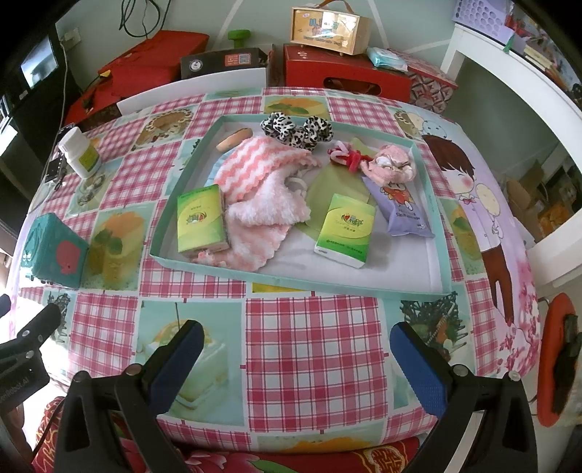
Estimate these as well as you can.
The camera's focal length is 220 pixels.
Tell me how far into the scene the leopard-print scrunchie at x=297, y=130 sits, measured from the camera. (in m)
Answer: 0.237
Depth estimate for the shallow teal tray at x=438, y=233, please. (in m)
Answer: 0.208
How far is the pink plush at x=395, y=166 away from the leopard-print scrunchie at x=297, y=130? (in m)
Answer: 0.124
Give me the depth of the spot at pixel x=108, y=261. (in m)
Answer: 0.205
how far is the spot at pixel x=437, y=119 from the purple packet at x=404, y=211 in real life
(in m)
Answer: 0.351
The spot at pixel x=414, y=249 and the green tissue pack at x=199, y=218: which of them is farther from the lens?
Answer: spot at pixel x=414, y=249
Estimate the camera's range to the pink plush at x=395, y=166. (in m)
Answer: 0.229
